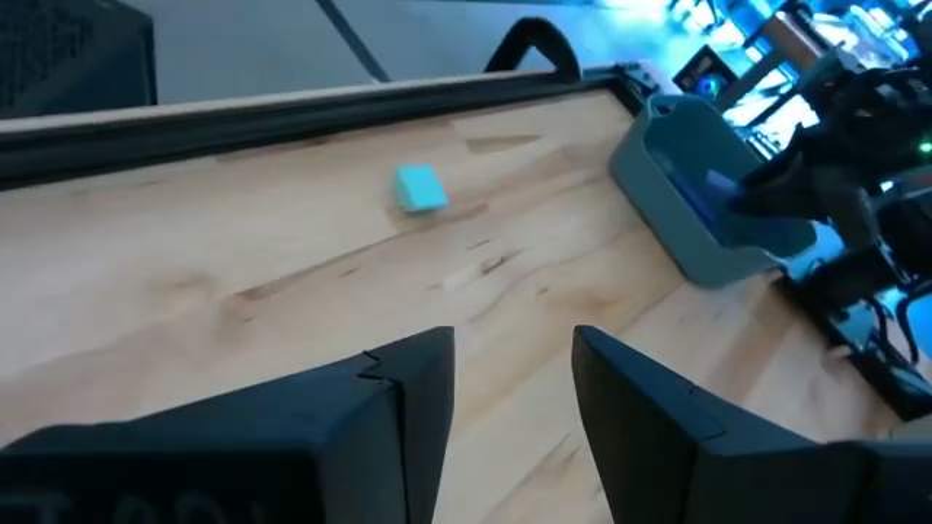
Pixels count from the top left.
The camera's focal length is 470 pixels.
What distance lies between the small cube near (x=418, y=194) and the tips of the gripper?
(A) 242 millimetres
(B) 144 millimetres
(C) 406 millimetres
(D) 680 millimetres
A
